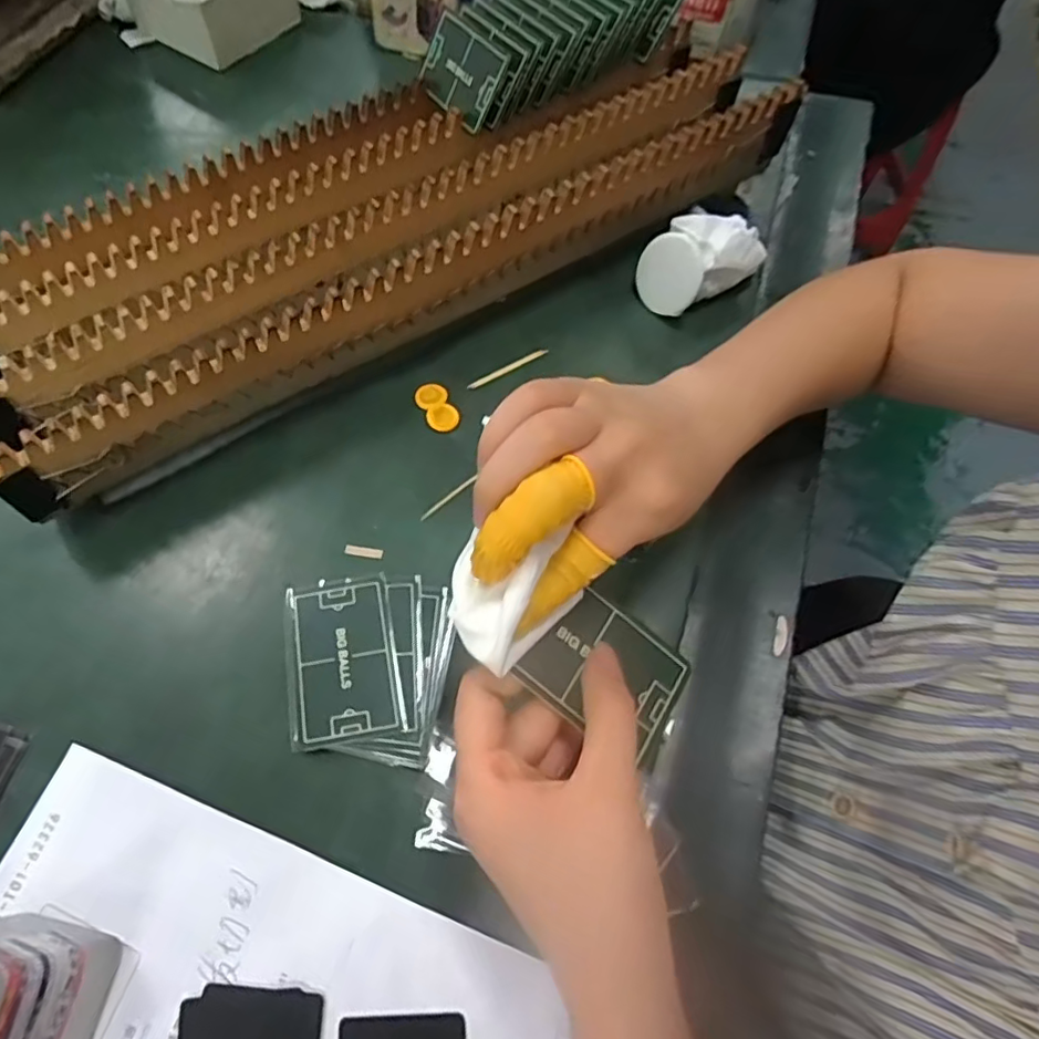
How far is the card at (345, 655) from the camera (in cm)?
33.5
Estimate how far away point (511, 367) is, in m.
0.43
